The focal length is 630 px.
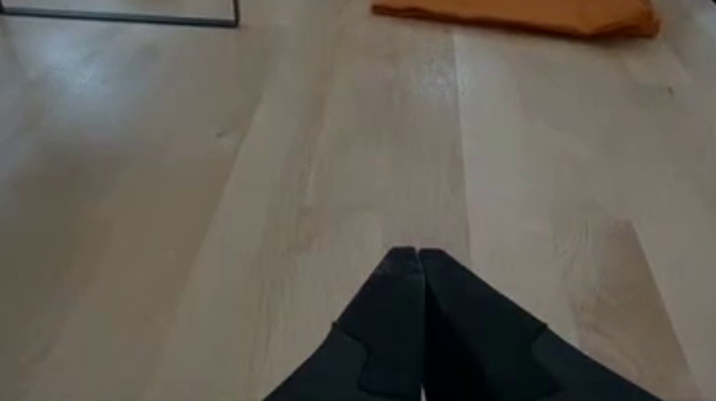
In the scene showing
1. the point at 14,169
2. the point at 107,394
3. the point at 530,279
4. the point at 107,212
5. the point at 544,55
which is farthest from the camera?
the point at 544,55

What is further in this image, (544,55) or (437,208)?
(544,55)

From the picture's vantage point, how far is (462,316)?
0.08 metres

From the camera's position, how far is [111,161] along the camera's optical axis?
35.2cm

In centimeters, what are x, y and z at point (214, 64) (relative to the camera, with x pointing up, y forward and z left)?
(9.6, 44.2, 10.2)

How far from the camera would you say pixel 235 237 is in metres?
0.31

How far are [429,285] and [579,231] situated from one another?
249mm

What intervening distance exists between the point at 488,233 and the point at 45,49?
1.152ft

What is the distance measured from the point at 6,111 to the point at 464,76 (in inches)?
11.81

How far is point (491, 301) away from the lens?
8.3cm

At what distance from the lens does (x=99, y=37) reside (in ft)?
1.55

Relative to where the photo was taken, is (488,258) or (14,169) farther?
(14,169)

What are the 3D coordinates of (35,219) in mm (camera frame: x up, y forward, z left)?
(-9, 313, 160)

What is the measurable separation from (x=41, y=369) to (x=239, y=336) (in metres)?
0.08

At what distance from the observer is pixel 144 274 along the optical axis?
0.29 meters

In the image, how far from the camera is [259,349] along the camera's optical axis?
257mm

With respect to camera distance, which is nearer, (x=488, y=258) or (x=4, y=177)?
(x=488, y=258)

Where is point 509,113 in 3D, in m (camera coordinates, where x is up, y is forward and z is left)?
(0.057, 0.403, -0.098)

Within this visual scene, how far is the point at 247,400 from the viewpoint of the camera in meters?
0.24

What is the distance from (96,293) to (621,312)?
0.758ft

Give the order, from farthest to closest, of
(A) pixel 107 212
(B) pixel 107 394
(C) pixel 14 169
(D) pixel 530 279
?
(C) pixel 14 169
(A) pixel 107 212
(D) pixel 530 279
(B) pixel 107 394

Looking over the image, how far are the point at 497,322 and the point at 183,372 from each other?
7.76 inches

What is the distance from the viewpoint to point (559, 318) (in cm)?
27.3
